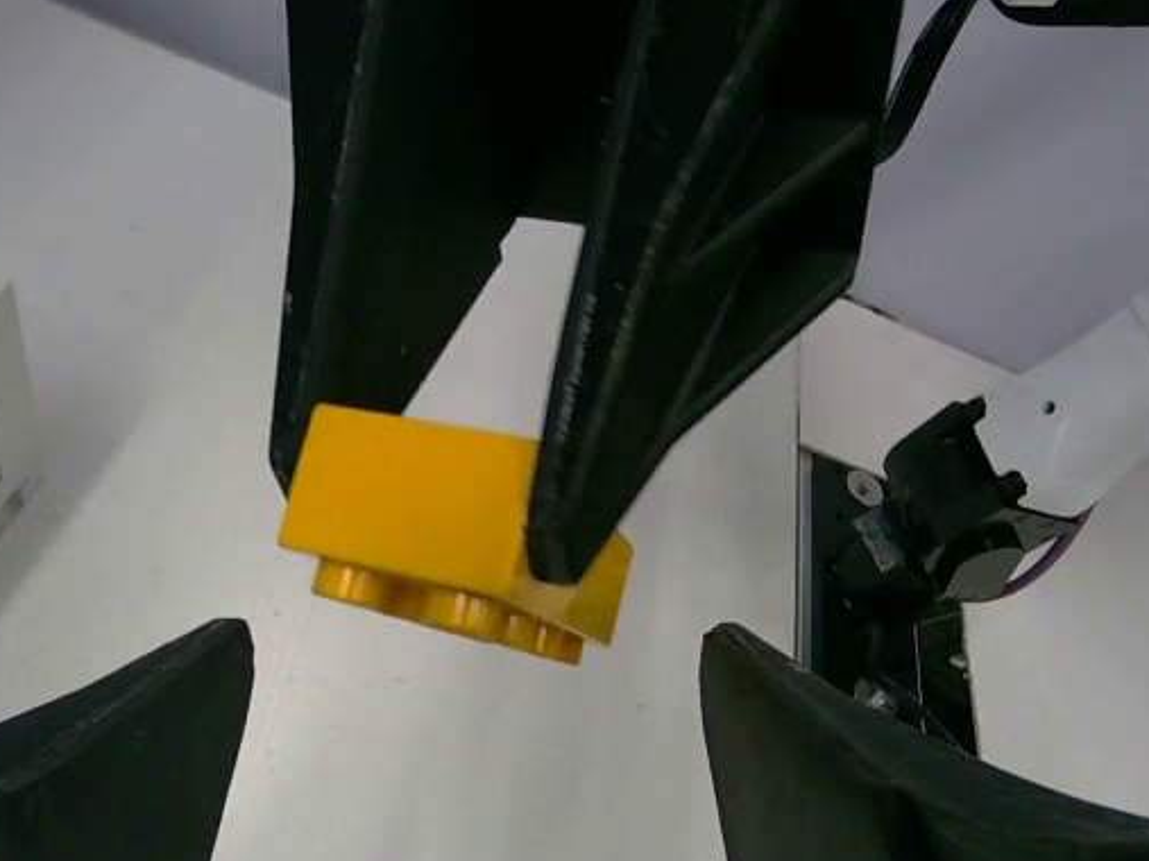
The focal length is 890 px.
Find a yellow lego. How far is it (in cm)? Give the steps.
Pixel: (406, 508)
Edges: (435, 626), (485, 433)
Apparent span = √((485 − 435)² + (626 − 433)²) = 199 px
Real span ≈ 2.4 cm
Distance = focal length × real span ÷ apparent span = 890 × 2.4 ÷ 199 = 10.7 cm
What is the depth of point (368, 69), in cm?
10.8
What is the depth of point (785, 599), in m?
0.55
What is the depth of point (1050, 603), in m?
0.63
